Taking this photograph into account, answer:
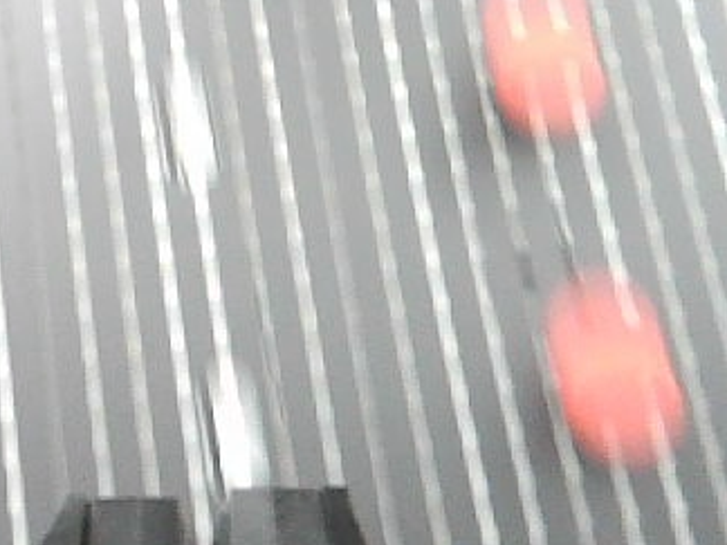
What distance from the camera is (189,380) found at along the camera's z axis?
38.2cm

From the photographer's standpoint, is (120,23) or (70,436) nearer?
(70,436)

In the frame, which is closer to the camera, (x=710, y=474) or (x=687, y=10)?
(x=710, y=474)

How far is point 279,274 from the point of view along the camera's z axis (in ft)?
1.294

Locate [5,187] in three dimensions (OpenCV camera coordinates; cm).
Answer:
(-13.4, -3.2, 40.3)

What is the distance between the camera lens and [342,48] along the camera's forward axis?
416 millimetres

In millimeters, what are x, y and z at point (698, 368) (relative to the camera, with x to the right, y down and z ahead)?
(112, 33, 398)

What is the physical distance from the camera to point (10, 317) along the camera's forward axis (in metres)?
0.390

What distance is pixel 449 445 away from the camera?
38.5 cm

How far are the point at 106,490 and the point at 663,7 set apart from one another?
0.866 feet

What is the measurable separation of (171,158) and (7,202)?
0.211 ft

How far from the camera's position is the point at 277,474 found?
37.6 centimetres

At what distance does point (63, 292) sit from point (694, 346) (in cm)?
22.1

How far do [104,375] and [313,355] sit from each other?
74 millimetres

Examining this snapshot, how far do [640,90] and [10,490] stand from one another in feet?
0.873

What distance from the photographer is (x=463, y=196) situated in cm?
40.6

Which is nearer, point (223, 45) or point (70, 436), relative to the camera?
point (70, 436)

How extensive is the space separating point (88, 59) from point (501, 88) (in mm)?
154

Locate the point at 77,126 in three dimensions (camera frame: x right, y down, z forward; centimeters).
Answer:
(-10.7, -5.5, 40.7)

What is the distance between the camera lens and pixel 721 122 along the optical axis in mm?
419

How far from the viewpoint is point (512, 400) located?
0.390 meters
